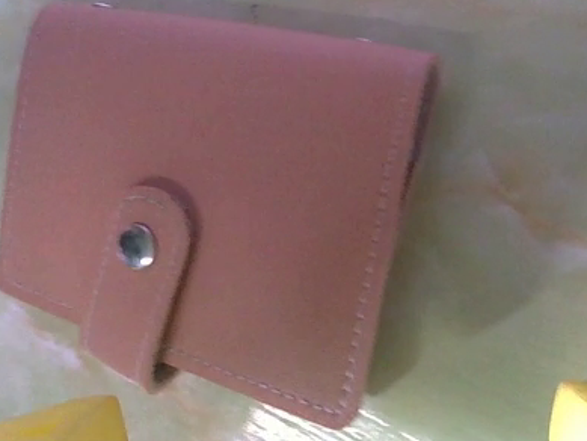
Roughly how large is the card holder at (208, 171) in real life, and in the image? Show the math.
Physical size ≈ 7.5 cm
Edges: (168, 365), (239, 23)
Apparent size = √((239 - 168)² + (365 - 23)²) = 349 px
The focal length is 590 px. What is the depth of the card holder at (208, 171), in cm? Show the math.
Distance = focal length × physical size / apparent size = 590 × 7.5 / 349 = 12.7 cm
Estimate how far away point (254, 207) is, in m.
0.118
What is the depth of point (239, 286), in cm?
12.0
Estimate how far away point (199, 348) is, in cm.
12.4
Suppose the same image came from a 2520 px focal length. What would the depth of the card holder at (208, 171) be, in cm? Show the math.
Distance = focal length × physical size / apparent size = 2520 × 7.5 / 349 = 54.2 cm
